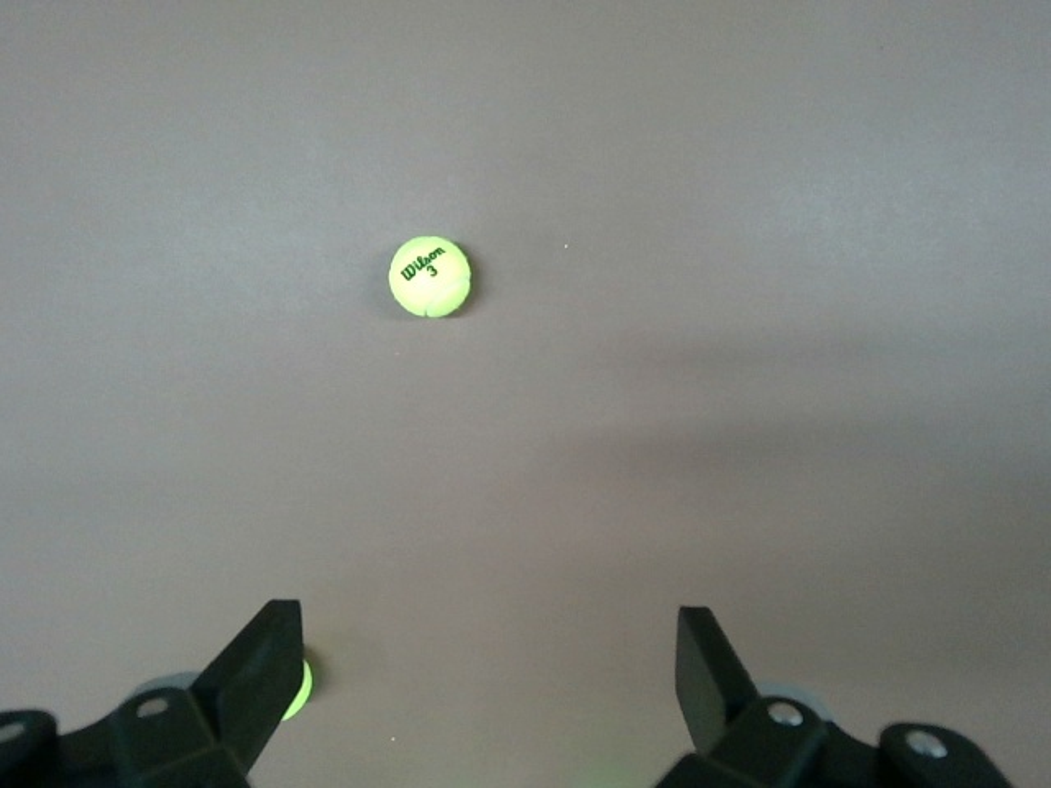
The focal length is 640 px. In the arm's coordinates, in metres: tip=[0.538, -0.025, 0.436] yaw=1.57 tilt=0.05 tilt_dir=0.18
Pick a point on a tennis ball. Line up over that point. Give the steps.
Tennis ball: at (429, 278)
Spot straight below the gripper: (515, 404)
Offset right in the picture ≈ -0.066 m
Offset up in the picture ≈ 0.115 m
Picture right, in the arm's axes = (cos(yaw), sin(yaw)) = (cos(1.57), sin(1.57)) = (0.001, 1.000)
Picture up, in the arm's axes = (-sin(yaw), cos(yaw)) = (-1.000, 0.001)
Move = offset right * picture right + offset up * picture up = -0.066 * (0.001, 1.000) + 0.115 * (-1.000, 0.001) = (-0.115, -0.066) m
Goal = tip + move = (0.538, -0.025) + (-0.115, -0.066) = (0.423, -0.091) m
Length of the move = sqrt((-0.115)^2 + (-0.066)^2) = 0.133 m
Already lined up (within 0.02 m)? 0.133 >= 0.02, so no
